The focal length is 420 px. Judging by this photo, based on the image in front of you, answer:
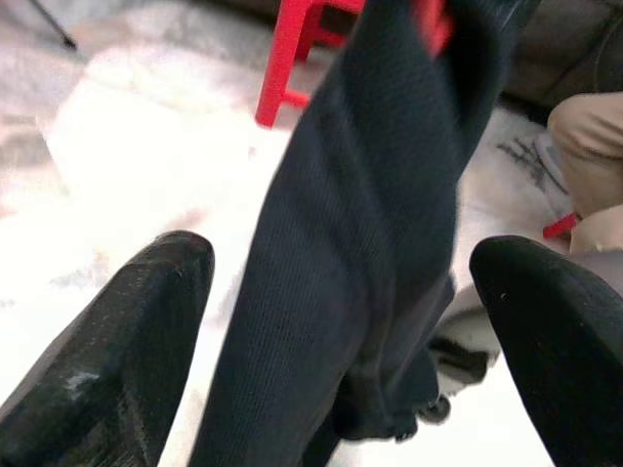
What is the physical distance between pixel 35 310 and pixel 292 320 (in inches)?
33.54

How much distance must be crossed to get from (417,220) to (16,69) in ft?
4.230

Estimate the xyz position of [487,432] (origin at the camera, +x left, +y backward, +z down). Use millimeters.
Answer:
(-345, -811, 392)

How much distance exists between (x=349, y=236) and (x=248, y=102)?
112.1cm

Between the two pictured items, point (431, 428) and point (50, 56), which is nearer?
point (431, 428)

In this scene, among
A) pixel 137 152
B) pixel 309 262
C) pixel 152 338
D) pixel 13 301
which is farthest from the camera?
pixel 137 152

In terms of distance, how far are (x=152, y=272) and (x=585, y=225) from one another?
3.143 feet

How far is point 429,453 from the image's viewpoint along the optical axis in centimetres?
77.3

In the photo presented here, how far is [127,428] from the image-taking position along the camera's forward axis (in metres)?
0.060

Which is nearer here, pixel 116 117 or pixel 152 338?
pixel 152 338

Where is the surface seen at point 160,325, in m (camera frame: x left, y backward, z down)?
(0.025, -0.069, 0.015)

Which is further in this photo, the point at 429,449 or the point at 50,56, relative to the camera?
the point at 50,56

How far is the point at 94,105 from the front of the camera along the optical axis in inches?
40.51

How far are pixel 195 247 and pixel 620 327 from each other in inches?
3.10

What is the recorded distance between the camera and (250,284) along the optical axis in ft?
0.316

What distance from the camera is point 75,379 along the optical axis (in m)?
0.055

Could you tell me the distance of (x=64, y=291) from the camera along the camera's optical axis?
31.33 inches

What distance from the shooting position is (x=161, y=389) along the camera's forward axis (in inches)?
2.78

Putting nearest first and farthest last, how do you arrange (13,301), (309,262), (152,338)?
(152,338), (309,262), (13,301)

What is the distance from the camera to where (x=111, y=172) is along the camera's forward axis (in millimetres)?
943

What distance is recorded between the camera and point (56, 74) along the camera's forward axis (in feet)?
3.484

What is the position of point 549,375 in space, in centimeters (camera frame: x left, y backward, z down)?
(-4.2, -7.3, 2.5)

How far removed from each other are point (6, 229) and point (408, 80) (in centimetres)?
98.3
